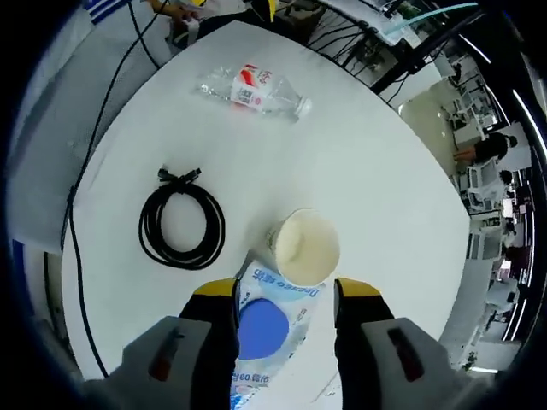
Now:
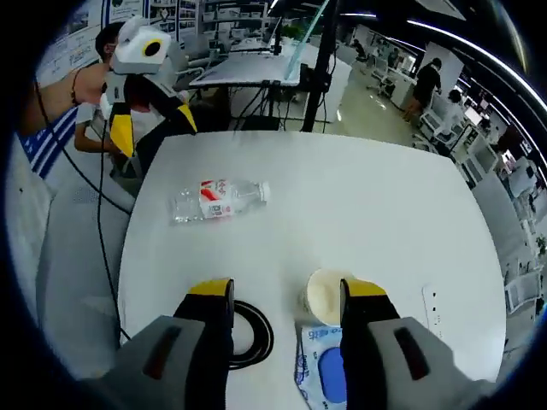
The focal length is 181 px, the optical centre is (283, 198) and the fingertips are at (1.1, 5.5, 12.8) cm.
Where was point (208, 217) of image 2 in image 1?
[233, 99]
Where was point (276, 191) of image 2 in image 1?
[312, 116]
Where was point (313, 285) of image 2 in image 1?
[289, 227]
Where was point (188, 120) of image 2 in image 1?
[269, 10]
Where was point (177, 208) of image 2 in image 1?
[208, 77]
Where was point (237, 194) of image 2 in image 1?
[275, 93]
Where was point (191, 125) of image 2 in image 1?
[269, 15]
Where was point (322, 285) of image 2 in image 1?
[299, 233]
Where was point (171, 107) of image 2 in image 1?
out of view
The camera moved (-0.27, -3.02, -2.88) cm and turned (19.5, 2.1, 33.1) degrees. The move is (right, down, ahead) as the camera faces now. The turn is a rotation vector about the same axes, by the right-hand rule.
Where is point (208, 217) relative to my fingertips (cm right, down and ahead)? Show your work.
Same point in image 1: (233, 99)
Lens distortion: too large to triangulate
Depth by eye ≈ 27.5 cm
Right of the camera ≈ -12.2 cm
Down from the camera ≈ 3.0 cm
From the fingertips = (right, down, depth) - fingertips = (-12.2, 3.0, 27.5) - (1.1, 5.5, 12.8) = (-13.3, -2.5, 14.7) cm
Is that point where the fingertips would close? no
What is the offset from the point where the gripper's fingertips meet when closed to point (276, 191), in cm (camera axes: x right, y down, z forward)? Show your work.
Same point in image 1: (312, 116)
Lens distortion: too large to triangulate
Depth by eye ≈ 34.3 cm
Right of the camera = (x - centre x) * depth / focal length = (276 - 283) * 34.3 / 181 = -1.3 cm
Down from the camera = (y - centre y) * depth / focal length = (191 - 198) * 34.3 / 181 = -1.3 cm
From the fingertips = (right, down, depth) - fingertips = (-1.3, -1.3, 34.3) - (1.1, 5.5, 12.8) = (-2.4, -6.8, 21.5) cm
Is that point where the fingertips would close? no
